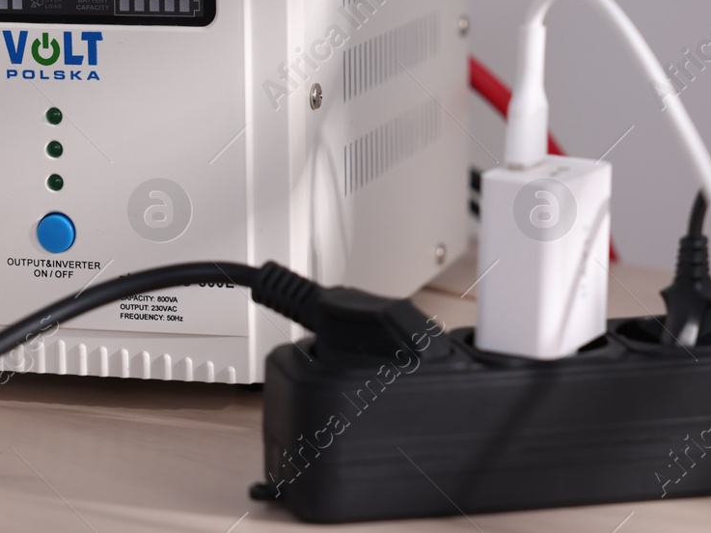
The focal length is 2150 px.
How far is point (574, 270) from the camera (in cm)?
68.3
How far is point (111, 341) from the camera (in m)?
0.759
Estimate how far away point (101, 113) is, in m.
0.753
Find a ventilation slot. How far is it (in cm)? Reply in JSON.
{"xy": [389, 146], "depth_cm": 84.7}
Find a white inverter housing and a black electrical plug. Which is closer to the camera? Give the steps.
White inverter housing: pixel (144, 64), depth: about 74.7 cm
Black electrical plug: pixel (352, 321), depth: about 66.9 cm
Depths: 66.9 < 74.7
Closer: black electrical plug
